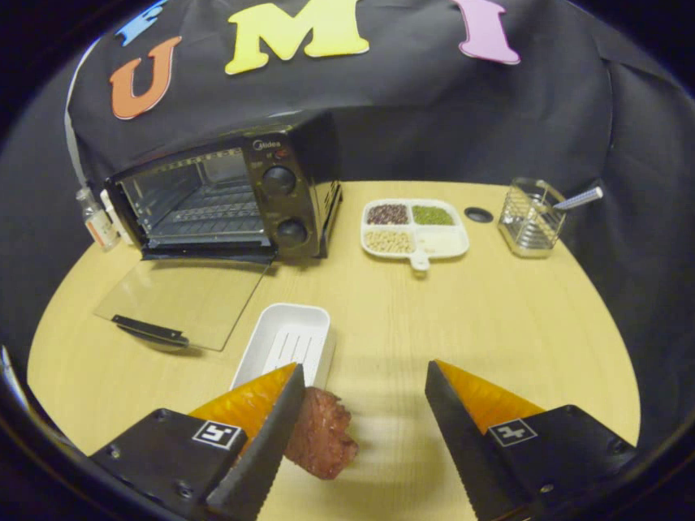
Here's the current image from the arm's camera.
range to the black toaster oven near (222, 200)	17.9 inches
the empty white tray near (291, 342) camera depth	9.8 inches
straight-line distance the black toaster oven near (222, 200) to the empty white tray near (291, 342)	14.2 inches
point (489, 181) distance from lens	23.7 inches
range point (392, 80) to point (489, 181)	15.5 inches
greater camera distance (point (392, 80), point (419, 148))	point (419, 148)
